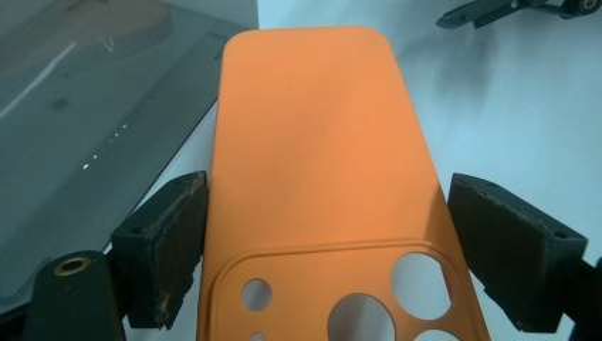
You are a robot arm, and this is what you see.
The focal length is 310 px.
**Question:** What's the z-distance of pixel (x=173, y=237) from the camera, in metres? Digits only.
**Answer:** 0.069

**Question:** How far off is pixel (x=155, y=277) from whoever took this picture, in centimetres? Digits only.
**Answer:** 6.3

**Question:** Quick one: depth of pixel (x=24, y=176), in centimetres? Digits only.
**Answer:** 15.7

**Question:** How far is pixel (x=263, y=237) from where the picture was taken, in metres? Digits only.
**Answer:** 0.082

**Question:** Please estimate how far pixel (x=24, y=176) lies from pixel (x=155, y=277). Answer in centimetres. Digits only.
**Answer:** 14.8

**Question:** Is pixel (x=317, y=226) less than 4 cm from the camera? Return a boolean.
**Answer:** false

